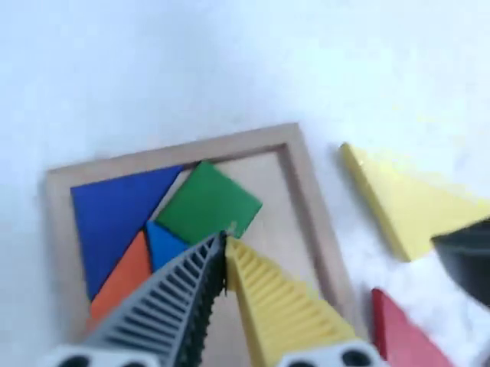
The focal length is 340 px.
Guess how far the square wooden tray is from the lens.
The camera is 17.0cm from the square wooden tray.
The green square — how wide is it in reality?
Just about 3.6cm.
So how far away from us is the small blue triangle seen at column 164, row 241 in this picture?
It's 15.1cm away.
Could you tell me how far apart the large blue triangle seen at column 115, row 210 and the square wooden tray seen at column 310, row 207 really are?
My estimate is 9.0cm.
